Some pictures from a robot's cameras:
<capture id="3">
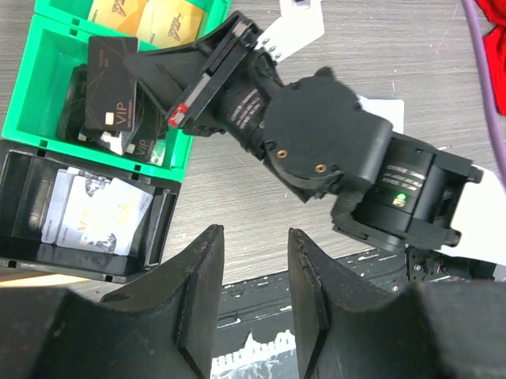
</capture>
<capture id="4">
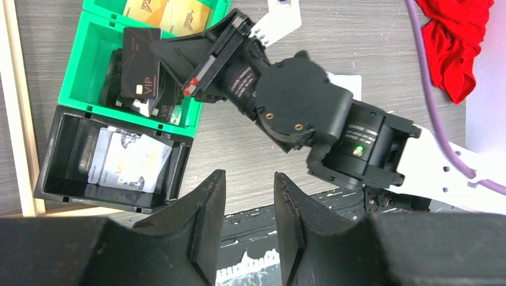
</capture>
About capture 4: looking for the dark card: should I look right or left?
Left.
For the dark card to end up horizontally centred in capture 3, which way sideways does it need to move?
Right.
